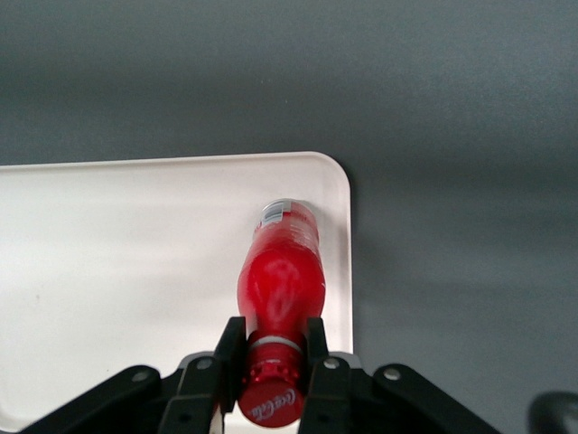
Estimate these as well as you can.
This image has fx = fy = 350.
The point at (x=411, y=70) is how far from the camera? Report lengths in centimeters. Depth: 28.8 centimeters.
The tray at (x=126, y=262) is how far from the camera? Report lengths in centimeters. Depth: 32.9 centimeters.
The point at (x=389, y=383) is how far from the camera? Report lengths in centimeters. Depth: 9.8 centimeters.
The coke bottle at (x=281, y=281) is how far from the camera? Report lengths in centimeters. Depth: 17.1 centimeters.
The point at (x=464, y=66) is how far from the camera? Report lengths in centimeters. Depth: 28.5 centimeters.
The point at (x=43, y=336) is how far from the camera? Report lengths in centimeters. Depth: 34.6 centimeters.
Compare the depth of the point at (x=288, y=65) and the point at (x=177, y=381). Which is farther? The point at (x=288, y=65) sits farther back.
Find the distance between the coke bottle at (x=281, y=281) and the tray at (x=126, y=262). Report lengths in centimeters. 21.9 centimeters
